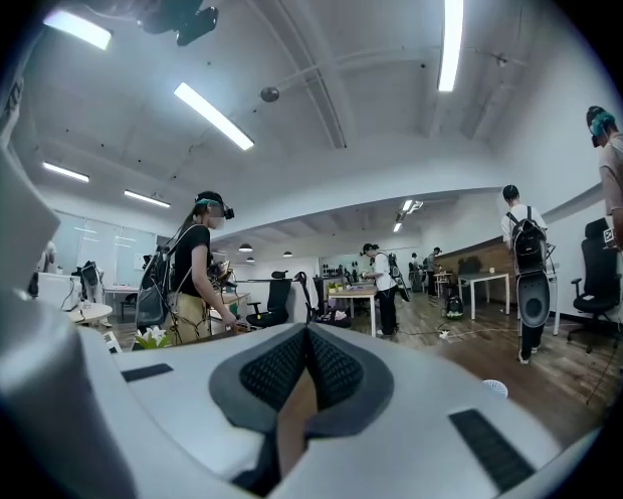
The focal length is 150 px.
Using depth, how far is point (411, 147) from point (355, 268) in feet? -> 12.6 ft
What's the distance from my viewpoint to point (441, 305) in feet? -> 10.2 ft
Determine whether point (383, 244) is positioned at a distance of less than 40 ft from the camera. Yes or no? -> yes
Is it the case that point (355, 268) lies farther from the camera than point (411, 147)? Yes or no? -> yes
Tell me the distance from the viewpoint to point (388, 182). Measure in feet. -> 7.1 ft
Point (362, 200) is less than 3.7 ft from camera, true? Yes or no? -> no
